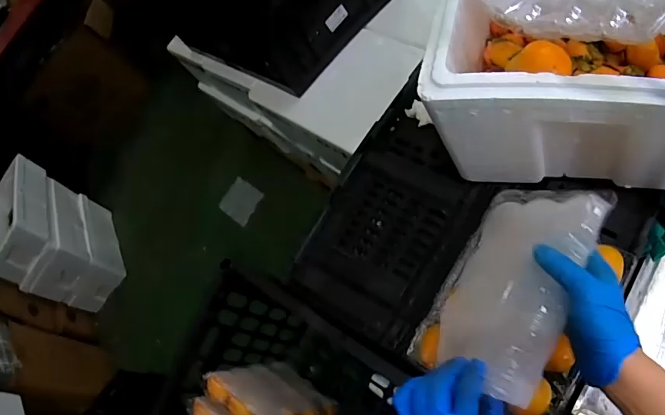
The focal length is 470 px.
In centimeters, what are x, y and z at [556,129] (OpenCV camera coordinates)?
(20.9, -8.1, 41.4)

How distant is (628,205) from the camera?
1.587ft

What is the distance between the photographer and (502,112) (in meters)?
0.41

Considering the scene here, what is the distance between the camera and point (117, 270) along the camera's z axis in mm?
2179

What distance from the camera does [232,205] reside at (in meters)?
1.98

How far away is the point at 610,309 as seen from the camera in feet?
0.98

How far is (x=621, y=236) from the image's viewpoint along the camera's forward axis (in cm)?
47.3

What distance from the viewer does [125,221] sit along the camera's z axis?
2.36 meters

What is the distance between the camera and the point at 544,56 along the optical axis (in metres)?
0.40

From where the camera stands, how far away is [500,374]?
0.35m

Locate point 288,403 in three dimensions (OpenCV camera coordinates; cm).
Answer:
(-8.3, 29.9, 70.1)

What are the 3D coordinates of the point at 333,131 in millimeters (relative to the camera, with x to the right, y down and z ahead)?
(-3, -175, 1089)

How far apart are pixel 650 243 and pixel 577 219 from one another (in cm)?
18.8

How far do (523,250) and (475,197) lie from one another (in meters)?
0.17
